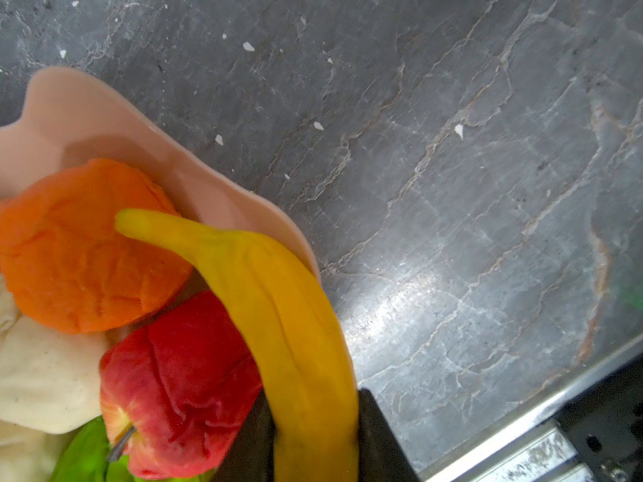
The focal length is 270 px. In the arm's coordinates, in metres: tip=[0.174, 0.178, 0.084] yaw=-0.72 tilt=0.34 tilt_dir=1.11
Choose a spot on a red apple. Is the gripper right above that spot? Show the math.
Red apple: pixel (180, 380)
Where the gripper would land: (326, 310)
Error right in the image ≈ -0.047 m
Error up in the image ≈ 0.005 m, ignoring height (the point only appears below the landing spot because of the viewpoint)
Image right, in the arm's axes = (cos(yaw), sin(yaw)) = (cos(-0.72), sin(-0.72)) = (0.752, -0.659)
Image up, in the arm's axes = (-sin(yaw), cos(yaw)) = (0.659, 0.752)
Move = error right × image right + error up × image up = -0.047 × (0.752, -0.659) + 0.005 × (0.659, 0.752) = (-0.032, 0.035) m
Goal = tip + move = (0.174, 0.178) + (-0.032, 0.035) = (0.142, 0.213) m
Length of the move = √((-0.032)² + 0.035²) = 0.047 m
Lined up (within 0.02 m)? 0.047 ≥ 0.02, so no
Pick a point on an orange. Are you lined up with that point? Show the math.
Orange: pixel (79, 245)
Where the gripper would land: (326, 310)
Error right in the image ≈ -0.081 m
Error up in the image ≈ 0.050 m
Image right, in the arm's axes = (cos(yaw), sin(yaw)) = (cos(-0.72), sin(-0.72)) = (0.752, -0.659)
Image up, in the arm's axes = (-sin(yaw), cos(yaw)) = (0.659, 0.752)
Move = error right × image right + error up × image up = -0.081 × (0.752, -0.659) + 0.050 × (0.659, 0.752) = (-0.028, 0.091) m
Goal = tip + move = (0.174, 0.178) + (-0.028, 0.091) = (0.146, 0.269) m
Length of the move = √((-0.028)² + 0.091²) = 0.095 m
Lined up (within 0.02 m)? 0.095 ≥ 0.02, so no
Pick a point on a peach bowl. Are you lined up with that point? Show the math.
Peach bowl: pixel (83, 106)
Where the gripper would land: (326, 310)
Error right in the image ≈ -0.088 m
Error up in the image ≈ 0.097 m
Image right, in the arm's axes = (cos(yaw), sin(yaw)) = (cos(-0.72), sin(-0.72)) = (0.752, -0.659)
Image up, in the arm's axes = (-sin(yaw), cos(yaw)) = (0.659, 0.752)
Move = error right × image right + error up × image up = -0.088 × (0.752, -0.659) + 0.097 × (0.659, 0.752) = (-0.002, 0.131) m
Goal = tip + move = (0.174, 0.178) + (-0.002, 0.131) = (0.172, 0.309) m
Length of the move = √((-0.002)² + 0.131²) = 0.131 m
Lined up (within 0.02 m)? 0.131 ≥ 0.02, so no
